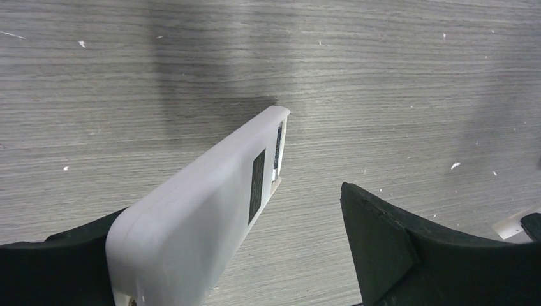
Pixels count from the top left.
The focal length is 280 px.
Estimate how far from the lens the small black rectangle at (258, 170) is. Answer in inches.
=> 5.2
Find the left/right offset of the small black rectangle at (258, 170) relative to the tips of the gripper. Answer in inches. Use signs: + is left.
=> 0.1
